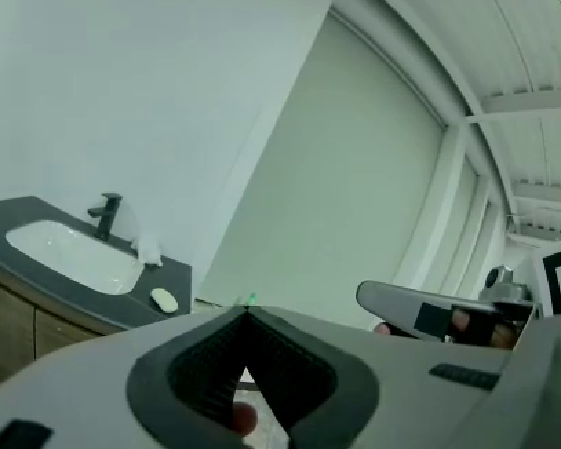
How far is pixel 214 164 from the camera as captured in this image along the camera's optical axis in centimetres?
79.9

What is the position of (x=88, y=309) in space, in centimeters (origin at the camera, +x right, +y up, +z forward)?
(-41.1, -20.2, 33.0)

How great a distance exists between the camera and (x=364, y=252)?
1518 mm

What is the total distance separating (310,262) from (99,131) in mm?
1308

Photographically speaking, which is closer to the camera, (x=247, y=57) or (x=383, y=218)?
(x=247, y=57)

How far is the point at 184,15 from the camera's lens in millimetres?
582

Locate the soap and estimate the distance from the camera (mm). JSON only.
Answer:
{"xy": [163, 299], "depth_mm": 500}

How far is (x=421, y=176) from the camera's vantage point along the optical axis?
1.65 metres

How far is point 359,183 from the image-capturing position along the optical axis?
53.12 inches

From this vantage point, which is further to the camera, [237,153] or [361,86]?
[361,86]

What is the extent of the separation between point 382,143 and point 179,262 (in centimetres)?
147.6

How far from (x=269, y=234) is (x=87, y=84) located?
3.732ft

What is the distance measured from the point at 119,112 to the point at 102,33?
1.305ft

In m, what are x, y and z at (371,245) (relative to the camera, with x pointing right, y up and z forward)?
(0.678, -0.163, 1.533)

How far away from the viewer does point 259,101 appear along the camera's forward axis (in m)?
0.81

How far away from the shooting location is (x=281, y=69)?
0.82 metres

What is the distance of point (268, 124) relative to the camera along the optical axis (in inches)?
33.61

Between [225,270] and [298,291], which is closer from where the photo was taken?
[225,270]
